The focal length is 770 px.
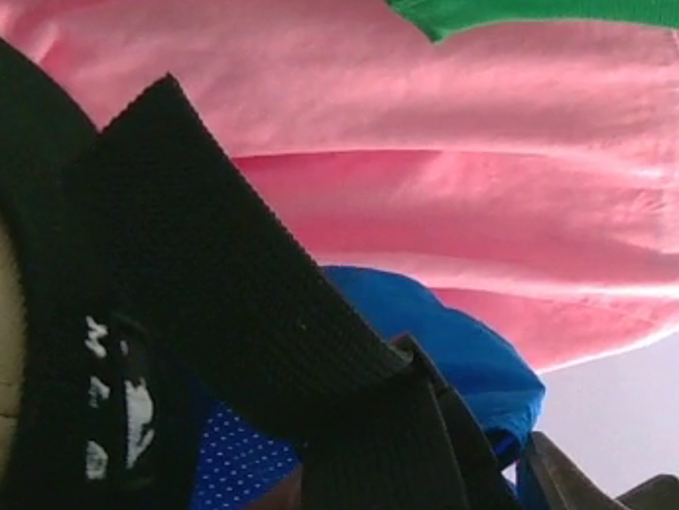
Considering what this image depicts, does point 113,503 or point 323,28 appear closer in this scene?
point 113,503

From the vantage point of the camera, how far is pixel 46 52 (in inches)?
15.55

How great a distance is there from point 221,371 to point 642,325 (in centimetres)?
37.4

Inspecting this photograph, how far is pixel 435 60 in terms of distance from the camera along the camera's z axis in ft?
1.236

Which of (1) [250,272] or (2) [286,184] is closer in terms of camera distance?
(1) [250,272]

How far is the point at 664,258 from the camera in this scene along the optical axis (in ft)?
1.355

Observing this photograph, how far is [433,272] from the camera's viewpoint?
407mm

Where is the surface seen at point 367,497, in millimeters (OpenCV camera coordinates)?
(3, 30, 94)

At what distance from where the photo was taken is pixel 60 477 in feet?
0.370

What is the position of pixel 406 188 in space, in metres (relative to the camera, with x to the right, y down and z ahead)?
(0.036, -0.035, 0.414)

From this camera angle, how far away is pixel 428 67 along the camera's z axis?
379 millimetres

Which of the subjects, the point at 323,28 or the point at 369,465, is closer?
the point at 369,465

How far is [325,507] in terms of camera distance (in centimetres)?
9.5

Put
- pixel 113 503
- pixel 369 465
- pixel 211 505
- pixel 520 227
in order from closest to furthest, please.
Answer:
pixel 369 465
pixel 113 503
pixel 211 505
pixel 520 227

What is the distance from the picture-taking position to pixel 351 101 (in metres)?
0.389

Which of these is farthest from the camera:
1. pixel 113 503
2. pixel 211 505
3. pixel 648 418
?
pixel 648 418

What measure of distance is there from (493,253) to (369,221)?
2.71 inches

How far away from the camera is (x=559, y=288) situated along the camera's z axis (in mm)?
410

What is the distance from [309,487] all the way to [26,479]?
40 millimetres

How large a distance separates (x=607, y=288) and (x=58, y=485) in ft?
1.156

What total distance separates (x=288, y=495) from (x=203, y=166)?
0.045 m

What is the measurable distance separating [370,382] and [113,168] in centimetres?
4.1

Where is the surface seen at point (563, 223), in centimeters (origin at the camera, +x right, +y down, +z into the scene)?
(12.4, -1.8, 41.5)
